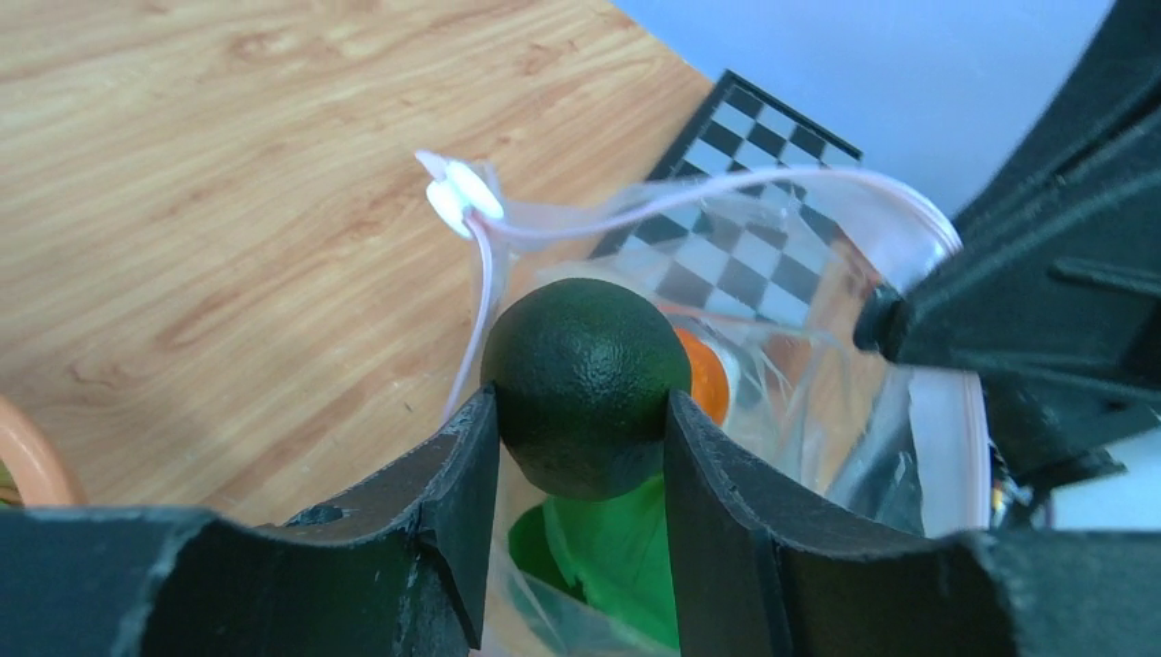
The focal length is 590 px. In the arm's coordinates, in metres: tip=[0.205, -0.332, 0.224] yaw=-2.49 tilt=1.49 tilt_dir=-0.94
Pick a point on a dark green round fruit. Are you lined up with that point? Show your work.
Dark green round fruit: pixel (586, 362)
Where the gripper would land if lowered straight down: (585, 403)
Error right in the picture ≈ -0.006 m
Error up in the picture ≈ -0.001 m
Picture right, in the arm's axes = (cos(yaw), sin(yaw)) = (cos(-2.49), sin(-2.49)) = (-0.795, -0.606)
Picture up, in the arm's axes = (-sin(yaw), cos(yaw)) = (0.606, -0.795)
Move = error right · picture right + error up · picture up = -0.006 · (-0.795, -0.606) + (-0.001) · (0.606, -0.795) = (0.004, 0.004) m
Target = tip + move = (0.205, -0.332) + (0.004, 0.004) = (0.209, -0.328) m
Length of the move = √(0.004² + 0.004²) = 0.006 m
Lined up (within 0.02 m)? 0.006 < 0.02, so yes
